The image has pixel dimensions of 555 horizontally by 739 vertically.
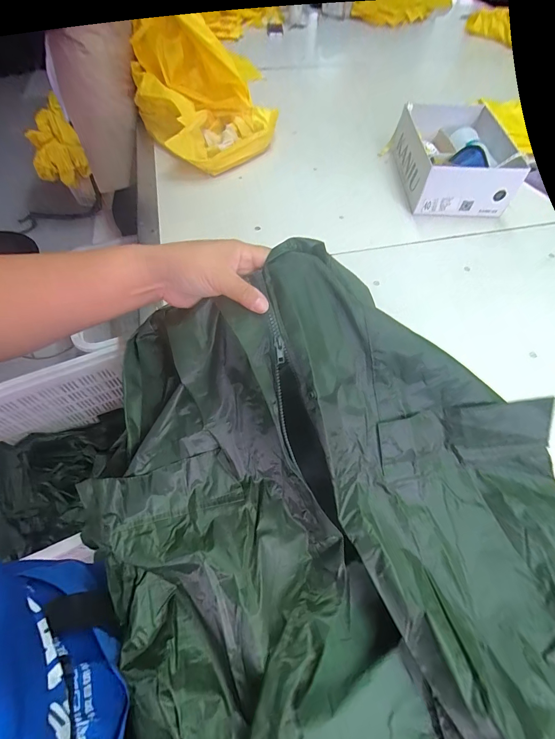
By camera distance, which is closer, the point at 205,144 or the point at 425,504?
the point at 425,504

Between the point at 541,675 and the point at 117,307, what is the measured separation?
0.533 meters

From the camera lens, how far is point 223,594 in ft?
1.182

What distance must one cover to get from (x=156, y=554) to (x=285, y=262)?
13.53 inches

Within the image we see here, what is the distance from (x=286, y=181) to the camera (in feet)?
3.931

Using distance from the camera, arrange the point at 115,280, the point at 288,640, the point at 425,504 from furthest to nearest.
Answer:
the point at 425,504 > the point at 288,640 > the point at 115,280

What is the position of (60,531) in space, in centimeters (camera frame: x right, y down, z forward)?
(-70.8, 52.9, 108.6)

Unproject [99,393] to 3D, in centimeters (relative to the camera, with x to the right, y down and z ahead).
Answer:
(-66.7, 9.1, 124.9)

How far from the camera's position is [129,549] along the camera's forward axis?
373 mm

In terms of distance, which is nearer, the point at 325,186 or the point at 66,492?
the point at 66,492

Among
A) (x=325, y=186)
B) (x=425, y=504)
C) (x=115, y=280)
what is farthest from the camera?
(x=325, y=186)

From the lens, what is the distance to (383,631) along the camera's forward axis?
407 mm

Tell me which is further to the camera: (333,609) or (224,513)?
(224,513)

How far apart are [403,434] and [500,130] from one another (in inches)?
45.35

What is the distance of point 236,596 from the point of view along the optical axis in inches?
13.99

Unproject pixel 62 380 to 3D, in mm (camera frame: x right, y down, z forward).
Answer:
(-721, 39, 1119)

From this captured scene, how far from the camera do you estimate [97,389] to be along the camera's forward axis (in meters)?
1.225

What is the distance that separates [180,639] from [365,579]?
0.764ft

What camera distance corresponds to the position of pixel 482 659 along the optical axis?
32.8 cm

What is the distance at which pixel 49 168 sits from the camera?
156.2 cm

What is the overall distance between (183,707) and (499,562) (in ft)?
1.199

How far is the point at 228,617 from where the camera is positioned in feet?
1.179

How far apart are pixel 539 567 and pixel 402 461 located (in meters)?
0.179
